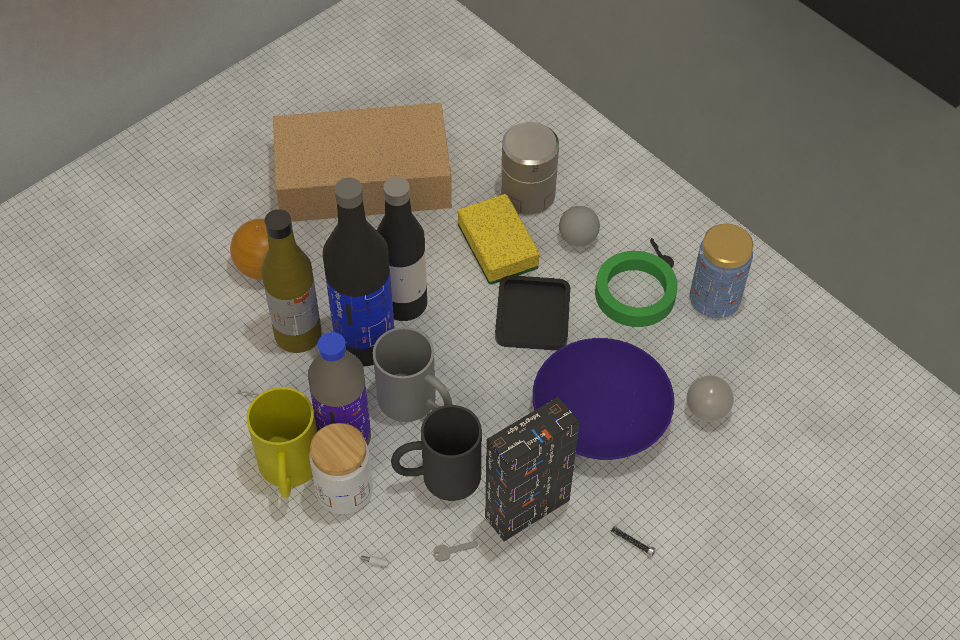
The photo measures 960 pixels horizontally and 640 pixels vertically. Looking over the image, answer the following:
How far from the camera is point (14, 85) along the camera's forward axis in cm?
181.0

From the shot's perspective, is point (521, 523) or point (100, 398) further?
point (100, 398)

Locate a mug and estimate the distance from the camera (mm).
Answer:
(282, 424), 1708 mm

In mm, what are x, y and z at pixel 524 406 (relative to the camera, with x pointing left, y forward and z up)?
(-54, 1752, -106)

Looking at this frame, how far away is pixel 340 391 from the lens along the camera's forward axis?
5.219 ft

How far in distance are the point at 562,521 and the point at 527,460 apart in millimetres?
174

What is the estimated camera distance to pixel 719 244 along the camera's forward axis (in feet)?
5.712

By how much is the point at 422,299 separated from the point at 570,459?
33.1 centimetres

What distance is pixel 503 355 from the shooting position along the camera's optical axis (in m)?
1.794

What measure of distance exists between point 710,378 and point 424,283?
1.218 ft

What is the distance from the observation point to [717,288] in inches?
69.64

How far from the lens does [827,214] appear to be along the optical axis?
110.19 inches

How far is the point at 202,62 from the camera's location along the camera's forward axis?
2025 millimetres

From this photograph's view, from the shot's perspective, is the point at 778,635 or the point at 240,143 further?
the point at 240,143

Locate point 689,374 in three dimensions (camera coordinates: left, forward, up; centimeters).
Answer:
(-26.0, 178.0, -6.8)

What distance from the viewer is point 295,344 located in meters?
1.779

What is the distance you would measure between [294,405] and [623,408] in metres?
0.399

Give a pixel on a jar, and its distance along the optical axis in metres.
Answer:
(721, 271), 1.742 metres

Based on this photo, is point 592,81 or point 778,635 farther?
point 592,81
